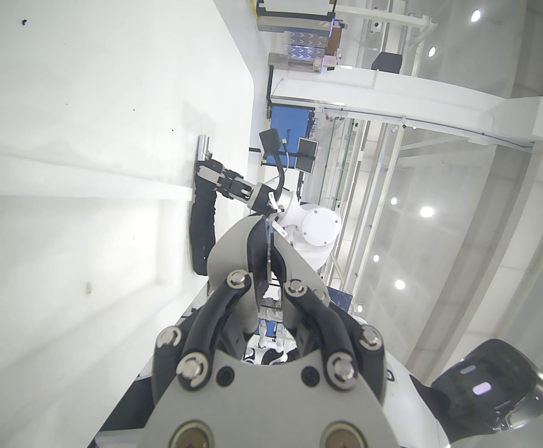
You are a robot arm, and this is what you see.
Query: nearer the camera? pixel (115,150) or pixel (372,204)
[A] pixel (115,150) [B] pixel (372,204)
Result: A
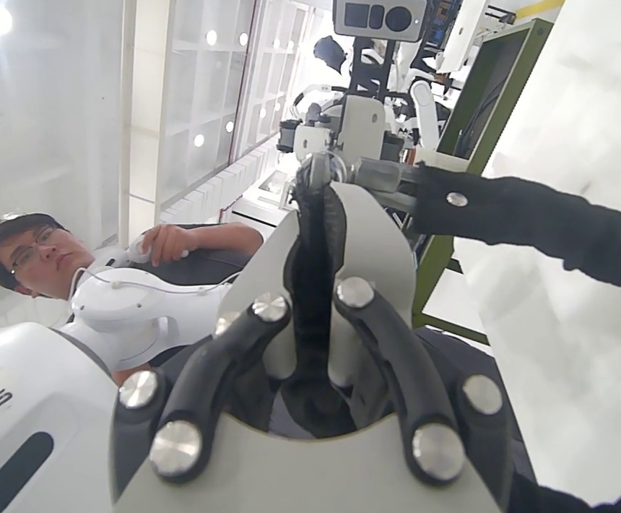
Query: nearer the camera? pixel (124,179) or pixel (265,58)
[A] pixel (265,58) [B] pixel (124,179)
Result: B
